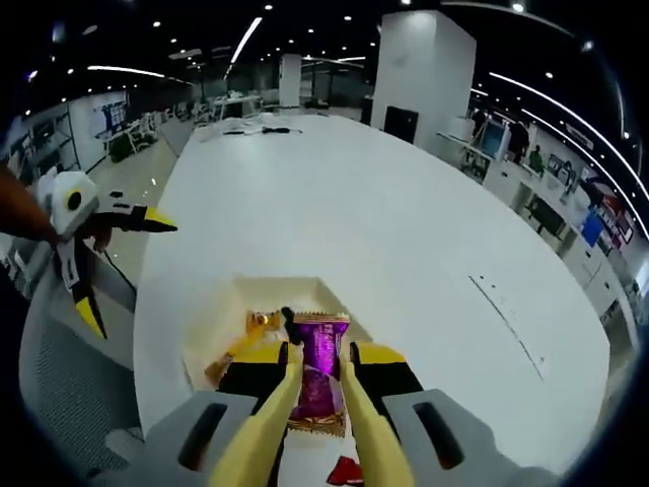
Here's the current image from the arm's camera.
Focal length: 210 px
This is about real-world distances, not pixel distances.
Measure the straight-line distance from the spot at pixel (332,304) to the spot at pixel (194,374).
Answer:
Approximately 18.6 centimeters.
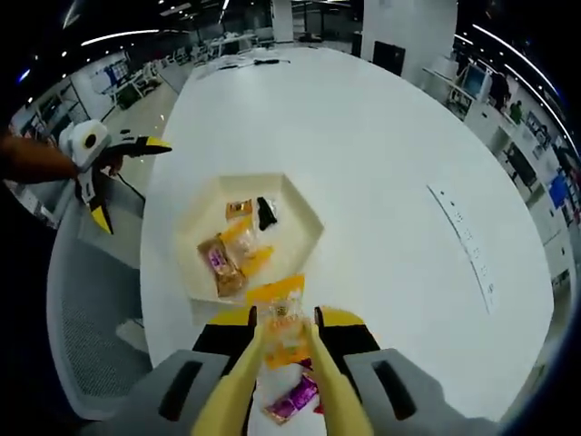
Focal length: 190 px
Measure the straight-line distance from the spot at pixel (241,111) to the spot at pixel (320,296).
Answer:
Approximately 51.3 centimeters.
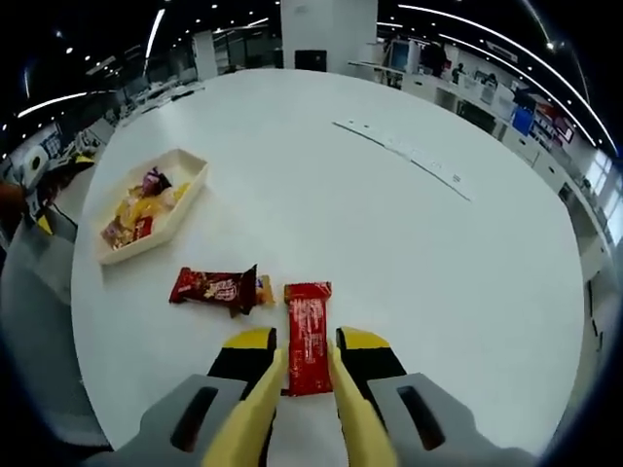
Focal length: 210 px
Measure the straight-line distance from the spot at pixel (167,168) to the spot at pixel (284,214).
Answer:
Approximately 24.0 centimeters.
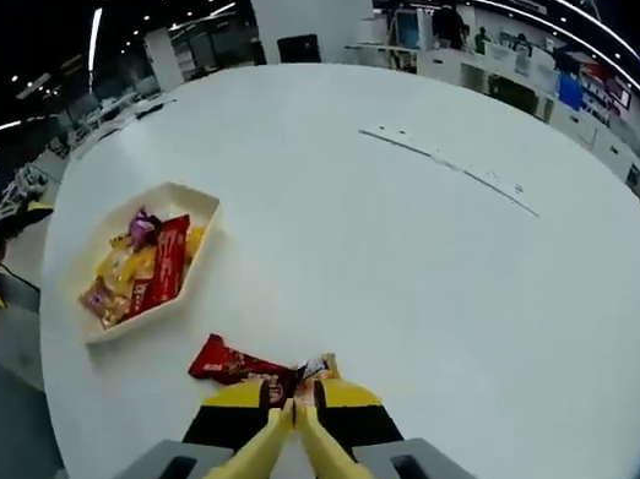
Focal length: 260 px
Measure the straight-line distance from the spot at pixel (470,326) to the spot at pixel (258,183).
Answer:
Approximately 27.9 centimeters.
